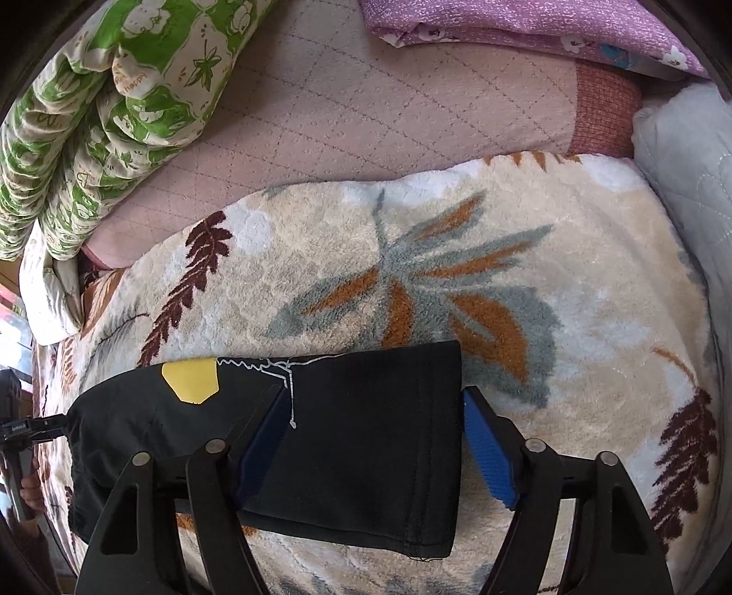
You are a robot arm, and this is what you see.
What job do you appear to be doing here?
I seem to be handling a piece of clothing or cloth on a bed, perhaps to fold it.

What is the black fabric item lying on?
a cream blanket with leaf designs

Please determine how far apart the leaf-print fleece blanket located at (572,256) and the surface at (415,85) are. (Unit: millimeters)
141 millimeters

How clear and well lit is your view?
The view is fairly sharp and evenly lit, with dark rounded corners and a bright patch at the left edge.

